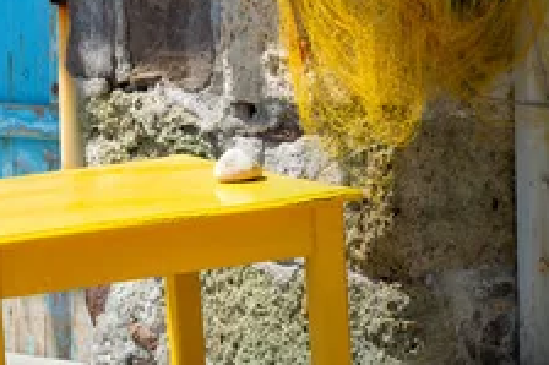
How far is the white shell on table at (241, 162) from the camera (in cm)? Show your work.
Opposite edges: (214, 167), (262, 167)
Actual size ≈ 8.0 cm
Size in pixels = 262 - 214 = 48 px
Focal length ≈ 2260 px
Depth = focal length * actual size / size in pixels = 2260 * 8.0 / 48 = 376.7 cm
